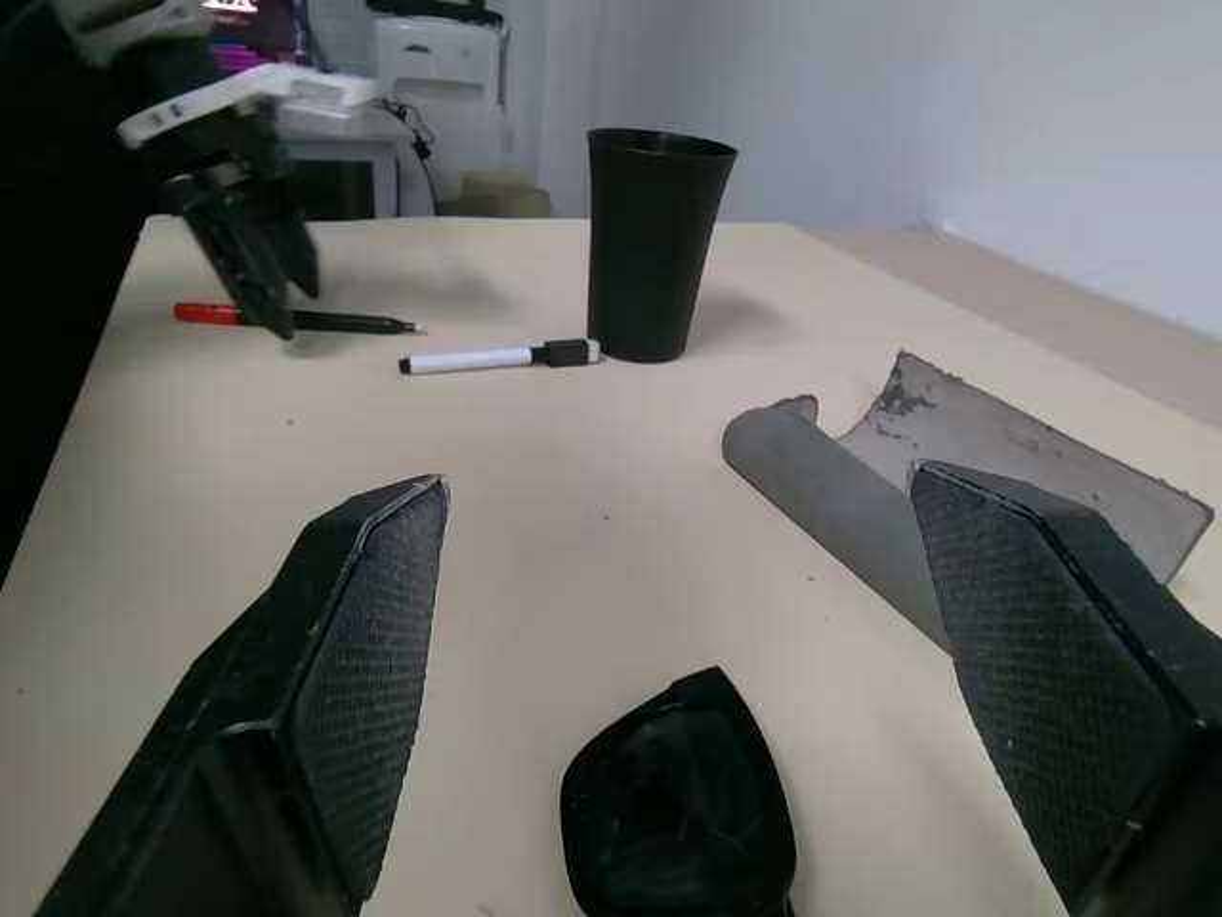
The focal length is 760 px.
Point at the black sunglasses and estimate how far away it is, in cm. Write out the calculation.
Location: (680, 795)
Opposite edges: (562, 791), (783, 791)
Size in pixels = 783 − 562 = 221 px
Physical size ≈ 5.4 cm
Distance from the camera = focal length × physical size ÷ size in pixels = 760 × 5.4 ÷ 221 = 18.6 cm
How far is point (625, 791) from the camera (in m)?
0.180
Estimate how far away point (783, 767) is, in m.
0.210
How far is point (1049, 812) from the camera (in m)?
0.071
